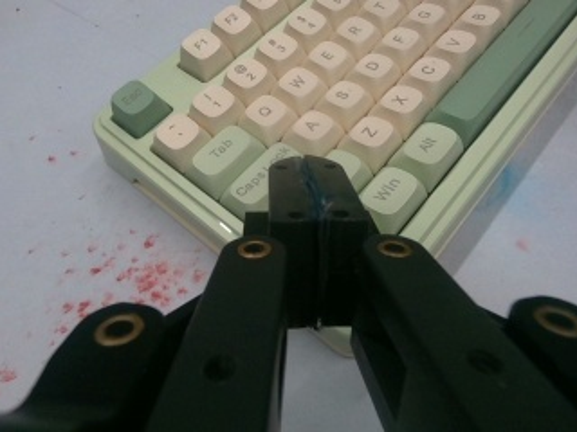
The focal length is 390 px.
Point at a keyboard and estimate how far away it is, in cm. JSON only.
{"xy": [401, 87], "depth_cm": 14.7}
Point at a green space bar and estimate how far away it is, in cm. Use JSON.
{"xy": [466, 110], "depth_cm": 13.8}
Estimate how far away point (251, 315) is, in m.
0.062
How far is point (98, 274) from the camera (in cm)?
16.1
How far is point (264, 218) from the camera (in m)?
0.096
